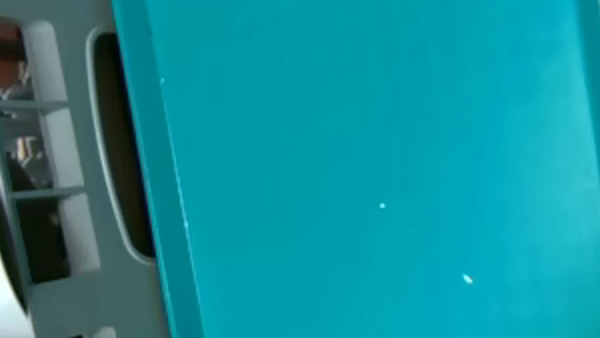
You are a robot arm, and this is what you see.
Q1. How far into the scene is the point at (x=155, y=117), counting from the camera in cm?
A1. 44.9 centimeters

Q2. Can you tell how far the point at (x=309, y=249) is from the camera in cm?
A2. 38.9 centimeters

Q3. Can you estimate how far the point at (x=155, y=117) is from the point at (x=451, y=75) in cm?
A3. 20.7 centimeters

